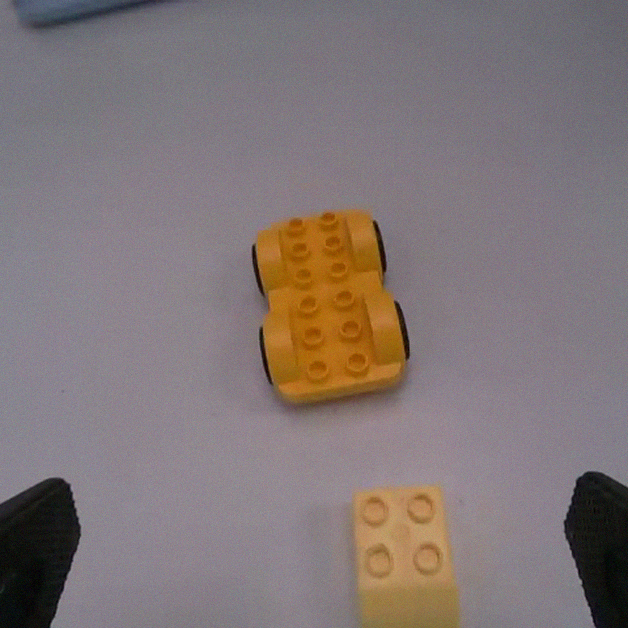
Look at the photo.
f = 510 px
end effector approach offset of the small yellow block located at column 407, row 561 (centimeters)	5
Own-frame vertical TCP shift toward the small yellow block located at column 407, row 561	down
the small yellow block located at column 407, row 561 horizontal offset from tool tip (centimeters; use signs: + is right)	3
